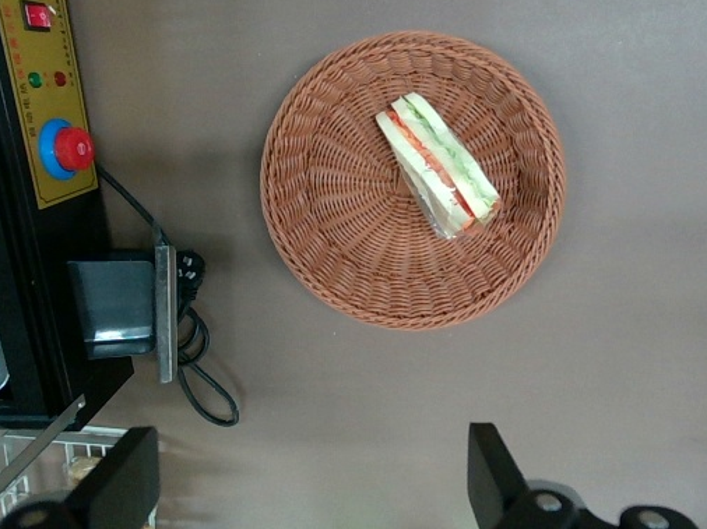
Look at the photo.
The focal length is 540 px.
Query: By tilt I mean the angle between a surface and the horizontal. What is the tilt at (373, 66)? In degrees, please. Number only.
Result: 59
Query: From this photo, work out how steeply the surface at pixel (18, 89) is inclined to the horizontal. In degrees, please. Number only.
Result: 85
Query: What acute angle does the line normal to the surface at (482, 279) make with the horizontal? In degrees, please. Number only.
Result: 46
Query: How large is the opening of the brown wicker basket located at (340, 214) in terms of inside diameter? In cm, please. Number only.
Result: 27
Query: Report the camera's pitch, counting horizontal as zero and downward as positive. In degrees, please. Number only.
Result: 69
